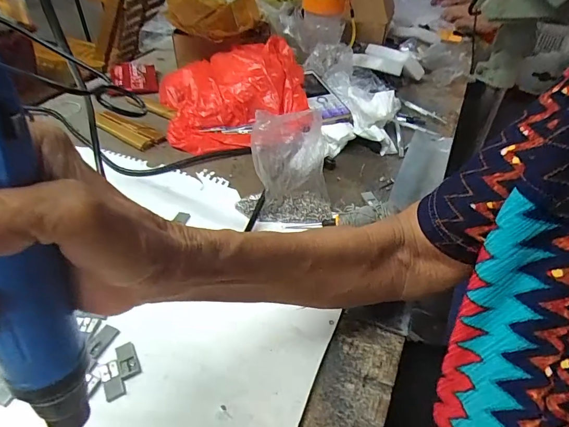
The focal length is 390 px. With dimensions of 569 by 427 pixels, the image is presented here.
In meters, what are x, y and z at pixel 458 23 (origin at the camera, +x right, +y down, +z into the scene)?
(0.397, -0.434, 0.890)

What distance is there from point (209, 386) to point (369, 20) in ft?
2.280

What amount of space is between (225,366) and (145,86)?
575 millimetres

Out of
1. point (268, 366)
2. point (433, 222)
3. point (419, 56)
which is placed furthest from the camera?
point (419, 56)

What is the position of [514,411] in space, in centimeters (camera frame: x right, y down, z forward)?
(12.8, 11.0, 21.8)

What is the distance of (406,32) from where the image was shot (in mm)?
800

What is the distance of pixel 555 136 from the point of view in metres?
0.185

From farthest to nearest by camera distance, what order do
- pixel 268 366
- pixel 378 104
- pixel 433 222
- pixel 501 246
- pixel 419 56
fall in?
pixel 419 56 → pixel 378 104 → pixel 268 366 → pixel 433 222 → pixel 501 246

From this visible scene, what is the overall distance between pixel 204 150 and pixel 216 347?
301 millimetres

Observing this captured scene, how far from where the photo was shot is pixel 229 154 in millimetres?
525

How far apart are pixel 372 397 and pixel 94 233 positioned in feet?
0.761

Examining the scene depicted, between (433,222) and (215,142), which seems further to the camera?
(215,142)

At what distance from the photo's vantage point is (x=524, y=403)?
0.706ft

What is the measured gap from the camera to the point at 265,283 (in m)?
0.229

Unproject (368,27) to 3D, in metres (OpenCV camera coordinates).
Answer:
(0.160, -0.356, 0.746)

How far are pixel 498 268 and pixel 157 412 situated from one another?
0.239 m

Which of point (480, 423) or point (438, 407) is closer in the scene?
point (480, 423)

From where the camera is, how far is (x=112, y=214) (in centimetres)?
14.2

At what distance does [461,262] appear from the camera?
26.5cm

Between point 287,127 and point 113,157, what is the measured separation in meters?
0.265

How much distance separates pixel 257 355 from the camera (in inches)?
11.67

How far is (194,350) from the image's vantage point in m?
0.300

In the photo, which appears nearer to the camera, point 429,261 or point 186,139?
point 429,261
